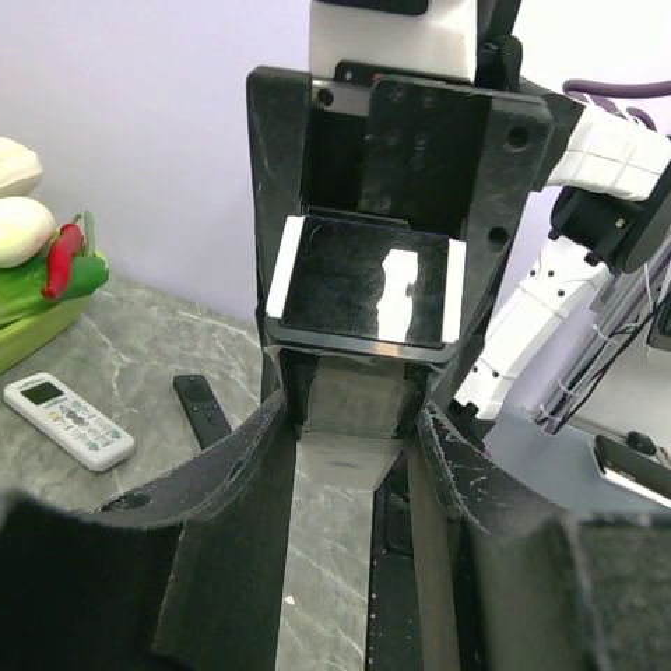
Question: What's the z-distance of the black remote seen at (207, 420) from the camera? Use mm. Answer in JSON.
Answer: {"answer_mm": 602}

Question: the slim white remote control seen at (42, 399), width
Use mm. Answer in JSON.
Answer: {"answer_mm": 48}

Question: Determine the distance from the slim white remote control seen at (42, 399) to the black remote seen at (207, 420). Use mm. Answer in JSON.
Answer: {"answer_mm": 160}

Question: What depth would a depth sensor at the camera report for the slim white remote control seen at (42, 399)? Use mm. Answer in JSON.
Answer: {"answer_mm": 523}

